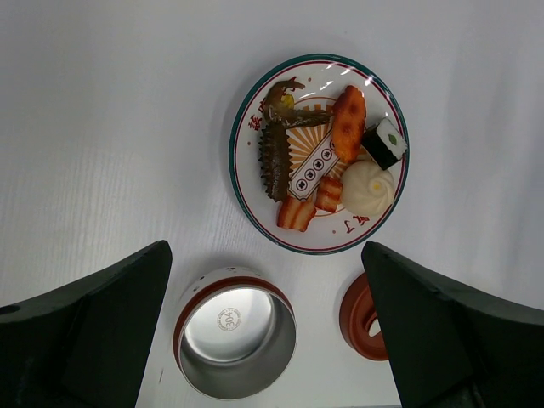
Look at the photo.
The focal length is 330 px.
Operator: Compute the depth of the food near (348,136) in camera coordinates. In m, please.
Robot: 0.334 m.
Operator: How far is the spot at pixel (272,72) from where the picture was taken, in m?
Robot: 0.308 m.
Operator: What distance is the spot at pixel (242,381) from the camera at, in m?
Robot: 0.322 m.
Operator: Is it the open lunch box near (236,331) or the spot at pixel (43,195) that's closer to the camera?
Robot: The spot at pixel (43,195).
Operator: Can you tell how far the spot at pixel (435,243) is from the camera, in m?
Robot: 0.420 m.
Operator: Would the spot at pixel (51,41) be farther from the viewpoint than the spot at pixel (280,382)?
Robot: No.
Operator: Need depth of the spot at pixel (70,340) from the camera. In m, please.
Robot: 0.075 m.
